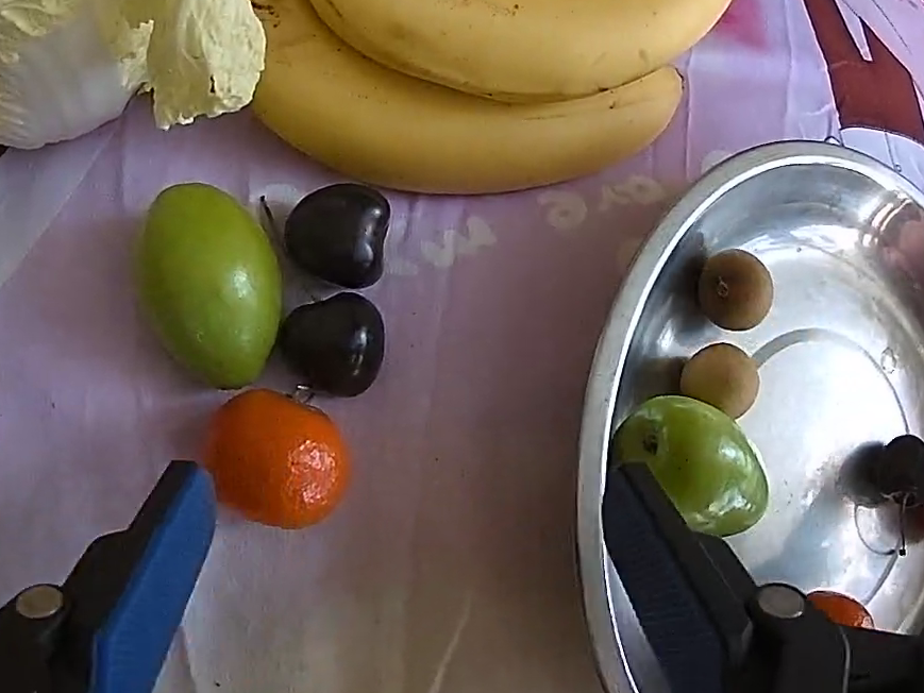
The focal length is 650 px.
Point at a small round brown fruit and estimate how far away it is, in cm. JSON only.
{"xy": [717, 375], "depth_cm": 18.2}
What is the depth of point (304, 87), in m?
0.17
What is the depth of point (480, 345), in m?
0.19
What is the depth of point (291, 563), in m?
0.17
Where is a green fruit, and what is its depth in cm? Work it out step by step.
Position in the image: (208, 279)
Endpoints: (208, 185), (208, 383)
Size in the image = 383 - 185 = 198 px
Physical size ~ 5.1 cm
Distance from the camera = focal length * physical size / size in the image = 650 * 5.1 / 198 = 16.7 cm
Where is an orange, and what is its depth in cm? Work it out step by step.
Position in the image: (274, 456)
Endpoints: (208, 437), (347, 483)
Size in the image = sqrt((347 - 208)**2 + (483 - 437)**2) = 146 px
Physical size ~ 3.6 cm
Distance from the camera = focal length * physical size / size in the image = 650 * 3.6 / 146 = 16.0 cm
